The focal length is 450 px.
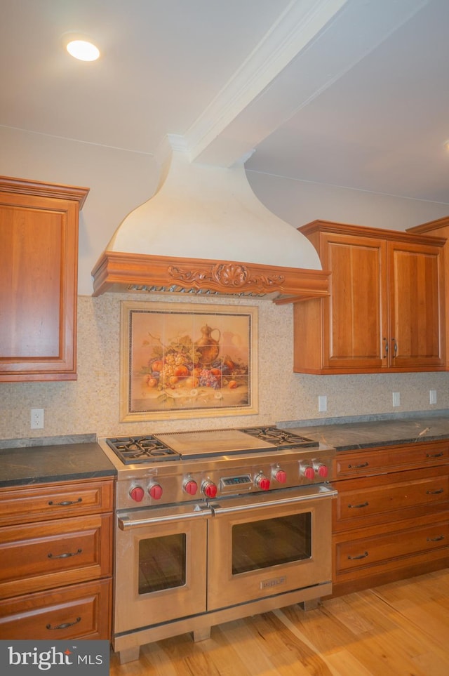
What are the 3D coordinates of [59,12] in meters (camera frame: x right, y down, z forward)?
(-0.61, -1.21, 1.67)

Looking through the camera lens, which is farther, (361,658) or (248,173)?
(248,173)

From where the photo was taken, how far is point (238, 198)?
261cm

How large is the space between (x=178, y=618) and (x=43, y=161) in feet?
8.35

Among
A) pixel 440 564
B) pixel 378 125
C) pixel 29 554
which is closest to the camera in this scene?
pixel 29 554

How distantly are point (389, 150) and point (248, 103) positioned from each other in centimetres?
126

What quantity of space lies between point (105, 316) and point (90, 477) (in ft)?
3.27

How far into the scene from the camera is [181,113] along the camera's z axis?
2.37 meters

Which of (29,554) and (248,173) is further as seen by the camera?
(248,173)

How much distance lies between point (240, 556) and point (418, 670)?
94cm

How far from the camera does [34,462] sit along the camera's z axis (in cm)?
218

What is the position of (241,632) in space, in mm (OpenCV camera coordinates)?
(89, 1518, 2330)

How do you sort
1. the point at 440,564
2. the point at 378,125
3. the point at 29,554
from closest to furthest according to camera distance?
the point at 29,554
the point at 378,125
the point at 440,564

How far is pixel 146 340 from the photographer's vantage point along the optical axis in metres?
2.76

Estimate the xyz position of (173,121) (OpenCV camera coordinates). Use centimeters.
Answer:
(-28, -118, 245)

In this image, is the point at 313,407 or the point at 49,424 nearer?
the point at 49,424

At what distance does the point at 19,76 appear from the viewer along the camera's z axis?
2.07m

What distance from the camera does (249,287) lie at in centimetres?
241

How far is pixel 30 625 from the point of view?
6.40ft

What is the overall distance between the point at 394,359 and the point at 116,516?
83.6 inches

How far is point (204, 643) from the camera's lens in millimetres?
2236

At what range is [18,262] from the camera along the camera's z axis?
7.20 feet

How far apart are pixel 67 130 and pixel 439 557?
350cm
